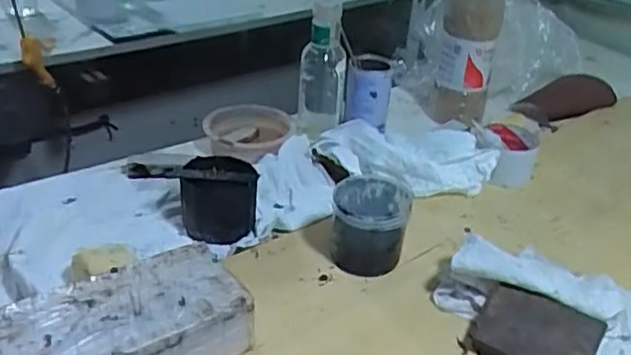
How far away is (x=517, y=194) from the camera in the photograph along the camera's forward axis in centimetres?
84.5

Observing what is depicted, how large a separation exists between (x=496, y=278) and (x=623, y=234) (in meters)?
0.259

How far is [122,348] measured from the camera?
0.501 m

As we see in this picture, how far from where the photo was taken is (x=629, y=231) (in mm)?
789

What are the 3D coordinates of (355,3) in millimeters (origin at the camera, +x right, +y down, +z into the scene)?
(99, -427, 1593)

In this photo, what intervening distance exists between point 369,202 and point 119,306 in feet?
0.996

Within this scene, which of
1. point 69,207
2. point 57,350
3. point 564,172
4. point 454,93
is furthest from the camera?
point 454,93

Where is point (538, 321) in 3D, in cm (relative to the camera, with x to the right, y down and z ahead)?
(20.4, 13.2, 59.4)

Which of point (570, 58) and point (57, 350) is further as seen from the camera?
point (570, 58)

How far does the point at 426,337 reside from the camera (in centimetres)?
61.9

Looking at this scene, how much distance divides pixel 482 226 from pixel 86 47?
0.852m

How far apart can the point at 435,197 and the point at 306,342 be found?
11.91 inches

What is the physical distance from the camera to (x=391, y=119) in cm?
113.3

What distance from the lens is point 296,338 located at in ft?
1.985

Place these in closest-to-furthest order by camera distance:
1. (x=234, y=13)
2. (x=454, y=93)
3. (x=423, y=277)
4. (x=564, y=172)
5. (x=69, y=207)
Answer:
1. (x=423, y=277)
2. (x=69, y=207)
3. (x=564, y=172)
4. (x=454, y=93)
5. (x=234, y=13)

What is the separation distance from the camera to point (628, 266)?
0.732m

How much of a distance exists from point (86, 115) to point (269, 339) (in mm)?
1102

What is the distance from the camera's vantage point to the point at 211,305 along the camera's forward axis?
54.5 centimetres

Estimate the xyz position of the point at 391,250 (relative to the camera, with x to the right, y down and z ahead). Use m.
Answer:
(0.082, 0.079, 0.695)

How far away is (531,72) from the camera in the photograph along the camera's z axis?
1.124 meters

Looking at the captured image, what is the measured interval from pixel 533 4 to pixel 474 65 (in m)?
0.215

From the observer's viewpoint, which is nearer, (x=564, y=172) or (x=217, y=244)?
(x=217, y=244)

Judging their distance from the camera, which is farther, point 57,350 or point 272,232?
point 272,232
